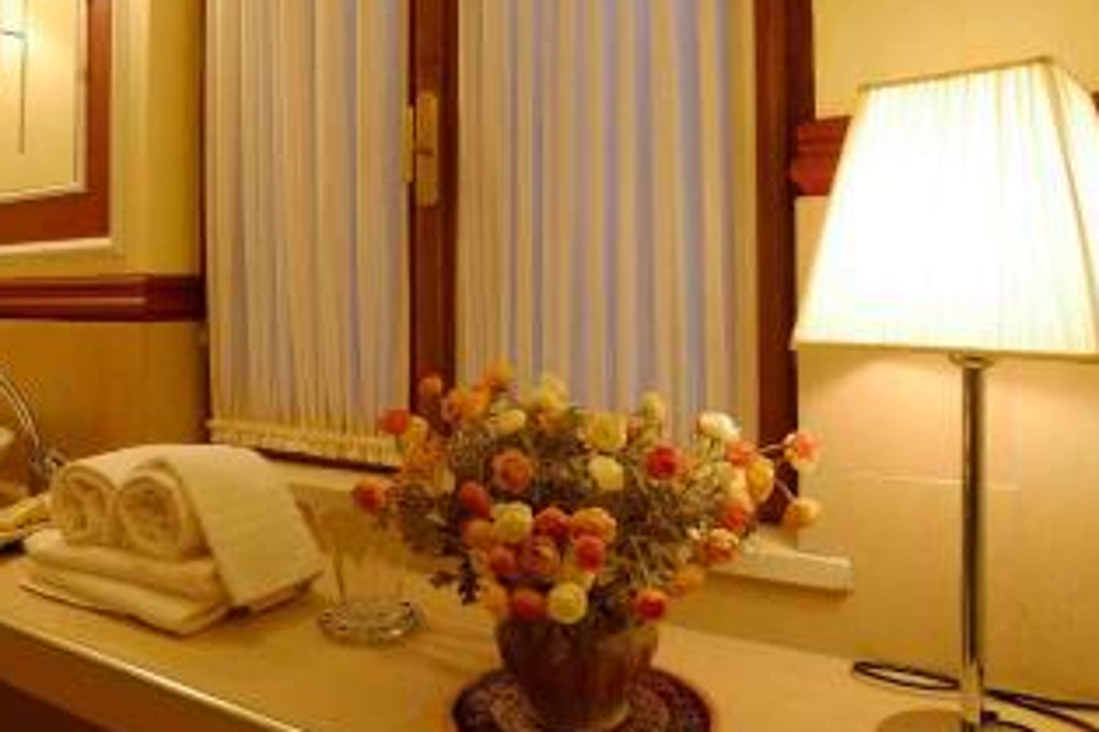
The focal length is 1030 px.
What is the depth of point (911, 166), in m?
0.736
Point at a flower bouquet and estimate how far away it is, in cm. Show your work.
Pixel: (572, 523)
Opposite edges: (358, 485), (810, 523)
Size in the image = sqrt((810 - 358)^2 + (523 - 485)^2) = 454 px
Physical size ≈ 33.8 cm
Depth = focal length * physical size / size in the image = 1030 * 33.8 / 454 = 76.7 cm
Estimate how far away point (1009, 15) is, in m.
0.902
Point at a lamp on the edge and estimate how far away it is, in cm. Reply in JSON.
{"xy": [978, 292], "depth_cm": 69.5}
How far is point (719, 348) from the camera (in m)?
1.062
